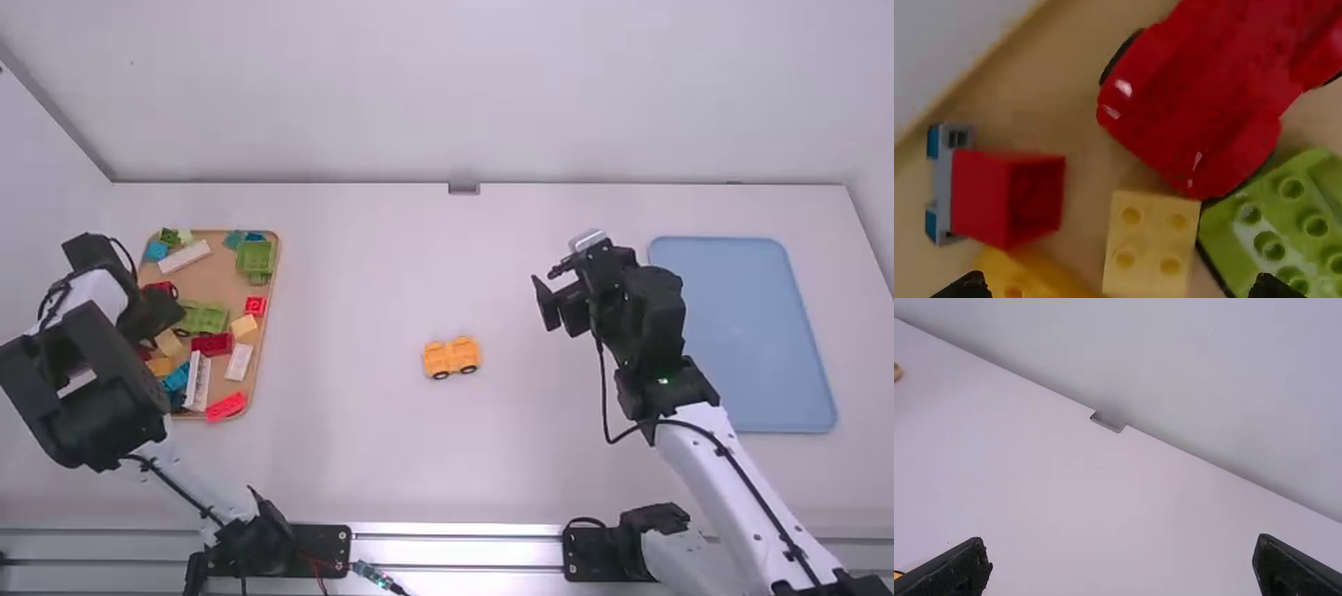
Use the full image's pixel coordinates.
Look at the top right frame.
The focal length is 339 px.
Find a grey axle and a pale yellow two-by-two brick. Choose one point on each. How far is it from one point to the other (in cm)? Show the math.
Grey axle: pixel (944, 185), depth ≈ 13.4 cm
Pale yellow two-by-two brick: pixel (1151, 246), depth ≈ 12.8 cm
Difference across the image ≈ 8.5 cm
Depth difference = 13.4 - 12.8 = 0.6 cm
Distance = sqrt(difference across the image^2 + depth difference^2) = sqrt(8.5^2 + 0.6^2) = 8.5 cm
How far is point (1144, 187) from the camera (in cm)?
14.6
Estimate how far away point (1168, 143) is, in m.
0.119
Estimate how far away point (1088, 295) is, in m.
0.148
